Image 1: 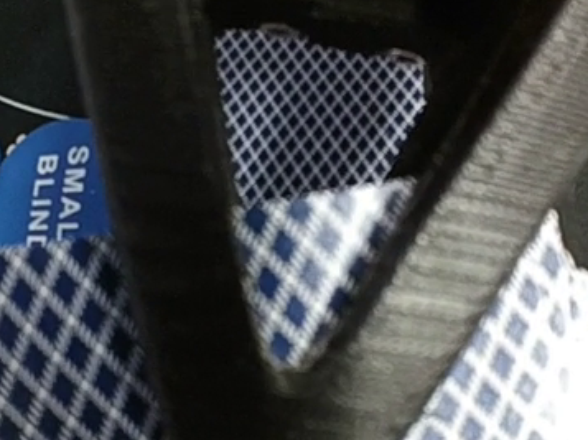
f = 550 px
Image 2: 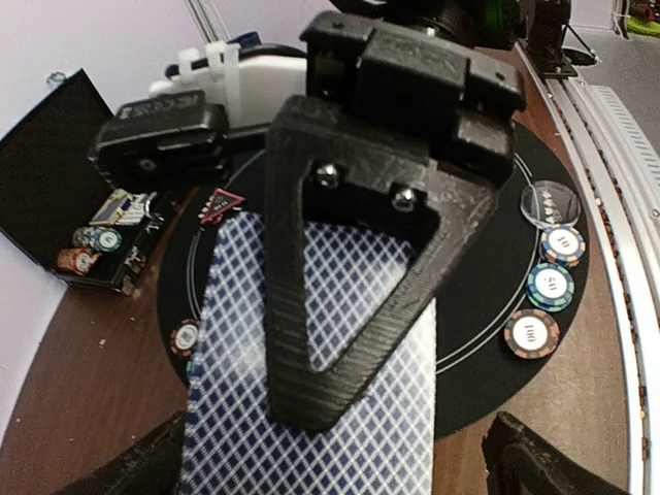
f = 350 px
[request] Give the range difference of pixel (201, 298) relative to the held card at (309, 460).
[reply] 267 mm
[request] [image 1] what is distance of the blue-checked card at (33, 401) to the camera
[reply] 46 mm
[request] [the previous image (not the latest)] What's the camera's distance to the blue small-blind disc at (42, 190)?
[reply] 137 mm
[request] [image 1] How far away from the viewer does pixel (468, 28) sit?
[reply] 67 mm
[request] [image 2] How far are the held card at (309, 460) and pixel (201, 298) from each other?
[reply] 300 mm
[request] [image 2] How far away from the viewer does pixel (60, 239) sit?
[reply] 443 mm
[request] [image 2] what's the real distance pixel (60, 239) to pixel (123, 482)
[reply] 570 mm
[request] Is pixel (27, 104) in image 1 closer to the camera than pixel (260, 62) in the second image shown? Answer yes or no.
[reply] no
